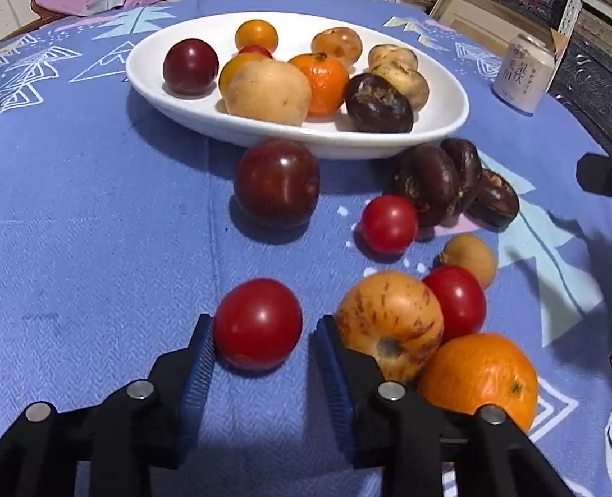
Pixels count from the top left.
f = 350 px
Q1. between point x=435, y=240 and the round red tomato @ x=257, y=323 which is further from camera
A1. Point x=435, y=240.

Q2. between point x=85, y=441 and the blue tablecloth @ x=46, y=220 which is further from camera
A2. The blue tablecloth @ x=46, y=220.

Q3. between point x=536, y=180 and point x=491, y=132 which is further from camera
A3. Point x=491, y=132.

Q4. between point x=437, y=489 and point x=161, y=271 which is further from camera
A4. Point x=161, y=271.

